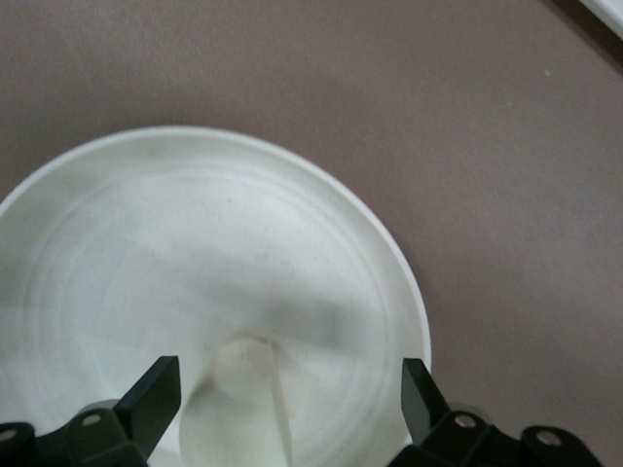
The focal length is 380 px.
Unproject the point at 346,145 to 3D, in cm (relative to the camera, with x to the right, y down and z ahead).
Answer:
(1.4, -4.0, 16.2)

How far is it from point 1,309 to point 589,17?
0.925 ft

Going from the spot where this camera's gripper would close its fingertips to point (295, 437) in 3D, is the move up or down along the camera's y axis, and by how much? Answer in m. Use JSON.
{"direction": "down", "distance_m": 0.037}

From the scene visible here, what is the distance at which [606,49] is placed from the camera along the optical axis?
0.514 ft

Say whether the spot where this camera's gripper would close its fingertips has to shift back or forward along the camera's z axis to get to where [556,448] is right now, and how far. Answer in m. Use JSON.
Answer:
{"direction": "back", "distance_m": 0.072}

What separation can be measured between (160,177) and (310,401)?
0.125 meters

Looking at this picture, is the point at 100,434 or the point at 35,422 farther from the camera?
the point at 35,422

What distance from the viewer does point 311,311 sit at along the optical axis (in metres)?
0.175

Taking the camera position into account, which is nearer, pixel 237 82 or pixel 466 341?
pixel 237 82

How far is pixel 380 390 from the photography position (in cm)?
17.9

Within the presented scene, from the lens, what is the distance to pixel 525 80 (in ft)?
0.517

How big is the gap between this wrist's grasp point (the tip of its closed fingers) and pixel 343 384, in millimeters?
30

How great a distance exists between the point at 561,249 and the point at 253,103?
0.153m

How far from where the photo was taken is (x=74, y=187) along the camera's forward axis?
153mm

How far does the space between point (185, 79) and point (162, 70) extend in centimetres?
1.0

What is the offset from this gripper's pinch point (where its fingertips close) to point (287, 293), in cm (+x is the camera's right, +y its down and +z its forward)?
(-0.2, -3.7, 0.9)

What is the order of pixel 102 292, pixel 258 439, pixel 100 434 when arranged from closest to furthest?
pixel 100 434, pixel 258 439, pixel 102 292

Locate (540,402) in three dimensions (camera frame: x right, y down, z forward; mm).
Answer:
(113, 83, 187)

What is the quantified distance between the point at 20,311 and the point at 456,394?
0.209 meters

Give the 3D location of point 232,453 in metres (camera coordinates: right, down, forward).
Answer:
(-0.032, 0.085, 0.146)

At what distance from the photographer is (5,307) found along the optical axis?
0.168 m

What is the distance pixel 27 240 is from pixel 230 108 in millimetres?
102

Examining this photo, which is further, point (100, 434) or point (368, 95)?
point (368, 95)

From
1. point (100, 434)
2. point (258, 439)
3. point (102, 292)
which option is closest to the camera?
point (100, 434)

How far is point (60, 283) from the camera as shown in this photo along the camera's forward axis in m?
0.168

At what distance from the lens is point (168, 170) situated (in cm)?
15.7

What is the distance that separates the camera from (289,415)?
0.606ft
